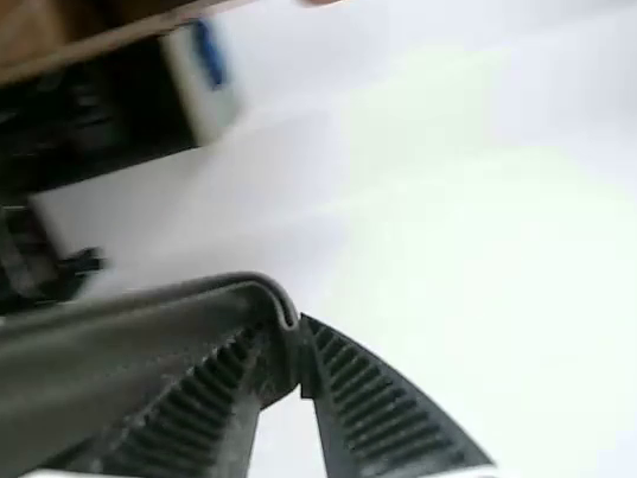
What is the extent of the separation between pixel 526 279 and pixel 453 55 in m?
0.58

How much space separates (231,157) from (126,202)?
25.1 centimetres

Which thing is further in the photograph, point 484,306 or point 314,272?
point 314,272

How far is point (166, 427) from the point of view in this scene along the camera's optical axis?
9.1 cm

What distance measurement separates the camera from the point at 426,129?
3.607 ft

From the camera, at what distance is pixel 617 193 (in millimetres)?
876

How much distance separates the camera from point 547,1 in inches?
44.58

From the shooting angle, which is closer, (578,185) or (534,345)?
(534,345)

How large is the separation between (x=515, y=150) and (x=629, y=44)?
34.7 centimetres

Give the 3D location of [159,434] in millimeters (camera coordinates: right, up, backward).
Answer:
(-26, -32, -89)

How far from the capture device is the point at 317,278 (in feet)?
3.15

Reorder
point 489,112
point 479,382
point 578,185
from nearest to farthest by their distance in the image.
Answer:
point 479,382
point 578,185
point 489,112

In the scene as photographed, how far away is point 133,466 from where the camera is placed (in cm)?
8.2

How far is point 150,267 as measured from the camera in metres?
1.11

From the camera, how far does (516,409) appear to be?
2.235 feet

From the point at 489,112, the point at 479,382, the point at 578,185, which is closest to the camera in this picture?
the point at 479,382

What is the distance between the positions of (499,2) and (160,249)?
884mm

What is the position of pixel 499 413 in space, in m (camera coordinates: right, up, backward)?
(0.230, -0.221, -0.686)

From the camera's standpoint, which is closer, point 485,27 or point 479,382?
point 479,382

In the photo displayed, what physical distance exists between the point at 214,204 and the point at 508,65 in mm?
685

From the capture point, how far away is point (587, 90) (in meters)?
1.05

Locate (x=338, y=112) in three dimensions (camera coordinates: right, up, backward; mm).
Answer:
(44, 277, -1172)

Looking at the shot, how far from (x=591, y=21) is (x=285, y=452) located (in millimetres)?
1053
